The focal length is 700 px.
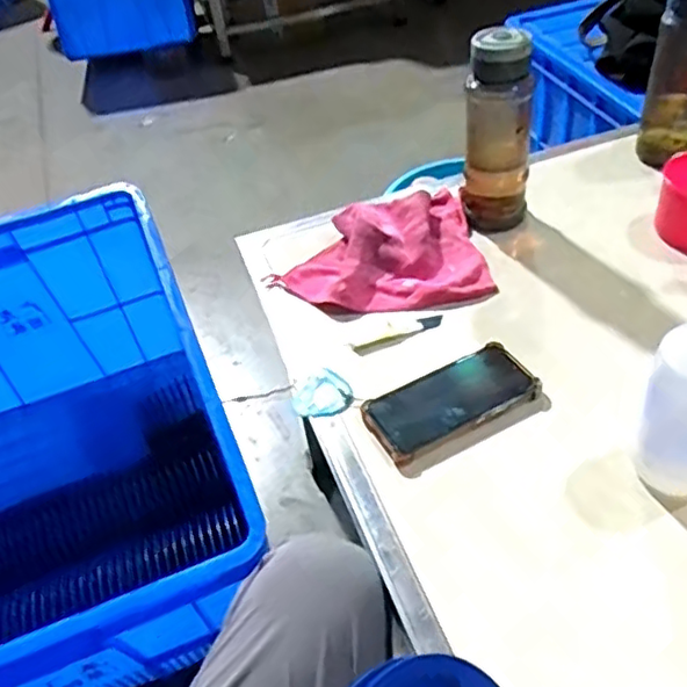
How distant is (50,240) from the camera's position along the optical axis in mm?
1010

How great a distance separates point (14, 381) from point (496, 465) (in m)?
0.921

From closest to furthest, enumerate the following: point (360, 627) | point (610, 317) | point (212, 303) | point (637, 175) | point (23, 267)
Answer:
point (360, 627), point (610, 317), point (637, 175), point (23, 267), point (212, 303)

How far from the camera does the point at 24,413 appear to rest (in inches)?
49.28

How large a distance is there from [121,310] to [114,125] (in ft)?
4.403

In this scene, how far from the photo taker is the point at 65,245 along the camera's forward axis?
1.025 metres

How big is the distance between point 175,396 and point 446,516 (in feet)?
2.554

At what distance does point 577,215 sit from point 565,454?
0.384m

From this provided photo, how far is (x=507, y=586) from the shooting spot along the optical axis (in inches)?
21.36

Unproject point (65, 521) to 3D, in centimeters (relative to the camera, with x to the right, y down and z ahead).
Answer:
(-38.2, 24.5, 96.2)

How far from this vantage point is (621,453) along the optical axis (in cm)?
61.5

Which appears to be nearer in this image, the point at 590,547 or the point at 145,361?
the point at 590,547

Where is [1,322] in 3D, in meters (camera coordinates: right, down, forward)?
(-0.534, -0.034, 1.094)

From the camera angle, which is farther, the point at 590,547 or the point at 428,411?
the point at 428,411

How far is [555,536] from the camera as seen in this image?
563 mm

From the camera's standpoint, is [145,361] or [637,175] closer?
[637,175]

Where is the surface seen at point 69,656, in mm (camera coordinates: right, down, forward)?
(-269, 306, 686)

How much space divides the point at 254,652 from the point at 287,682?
0.032 meters

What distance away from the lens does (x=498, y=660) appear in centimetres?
51.5

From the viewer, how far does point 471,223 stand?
0.886 metres

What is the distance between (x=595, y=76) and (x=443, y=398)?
3.277 feet

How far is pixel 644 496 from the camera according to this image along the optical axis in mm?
579

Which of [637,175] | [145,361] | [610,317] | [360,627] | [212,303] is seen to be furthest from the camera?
[212,303]
